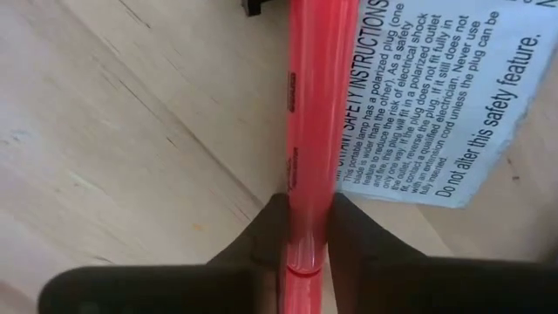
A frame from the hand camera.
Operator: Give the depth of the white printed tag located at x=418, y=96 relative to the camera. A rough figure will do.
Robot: Estimated at 3 inches.
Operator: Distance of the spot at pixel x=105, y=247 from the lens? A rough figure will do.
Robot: I'd say 5 inches.
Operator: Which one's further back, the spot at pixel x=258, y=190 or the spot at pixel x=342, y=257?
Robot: the spot at pixel x=258, y=190
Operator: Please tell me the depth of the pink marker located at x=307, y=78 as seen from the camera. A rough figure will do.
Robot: It's roughly 3 inches from the lens.
